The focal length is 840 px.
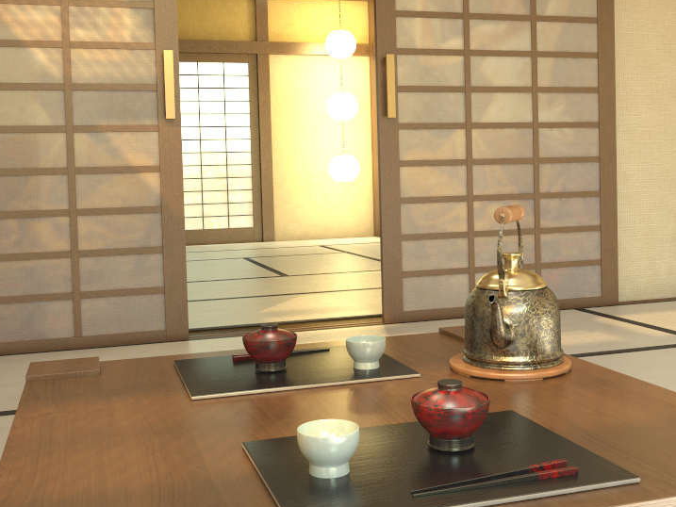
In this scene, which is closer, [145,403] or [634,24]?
[145,403]

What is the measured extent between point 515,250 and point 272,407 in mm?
3114

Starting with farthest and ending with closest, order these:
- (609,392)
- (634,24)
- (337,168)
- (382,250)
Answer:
1. (337,168)
2. (634,24)
3. (382,250)
4. (609,392)

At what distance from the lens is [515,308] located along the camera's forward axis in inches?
56.8

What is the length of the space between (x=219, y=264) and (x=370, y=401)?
6.05 metres

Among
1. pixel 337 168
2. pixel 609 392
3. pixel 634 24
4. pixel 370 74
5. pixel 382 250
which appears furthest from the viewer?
pixel 370 74

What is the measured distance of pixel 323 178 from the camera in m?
10.2

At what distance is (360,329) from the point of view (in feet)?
12.8

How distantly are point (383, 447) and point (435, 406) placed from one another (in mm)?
98

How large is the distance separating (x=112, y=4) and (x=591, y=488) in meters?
3.24

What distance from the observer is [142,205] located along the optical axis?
3707mm

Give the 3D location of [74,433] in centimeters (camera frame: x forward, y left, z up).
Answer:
(121, 38, -26)

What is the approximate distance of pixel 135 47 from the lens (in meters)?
3.64

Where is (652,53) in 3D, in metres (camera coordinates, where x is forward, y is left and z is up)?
(4.51, -1.72, 1.10)

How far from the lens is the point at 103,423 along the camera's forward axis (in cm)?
125

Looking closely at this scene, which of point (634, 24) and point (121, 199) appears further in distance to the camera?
point (634, 24)

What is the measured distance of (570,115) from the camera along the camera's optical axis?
4.28 m

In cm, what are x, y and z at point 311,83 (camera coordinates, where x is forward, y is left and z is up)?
(1002, 32, 206)

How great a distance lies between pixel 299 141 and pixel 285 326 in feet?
20.3

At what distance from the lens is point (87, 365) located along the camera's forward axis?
5.31ft

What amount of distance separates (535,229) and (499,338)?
2.96 meters

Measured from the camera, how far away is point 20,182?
11.7 feet

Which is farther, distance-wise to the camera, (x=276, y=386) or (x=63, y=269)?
(x=63, y=269)
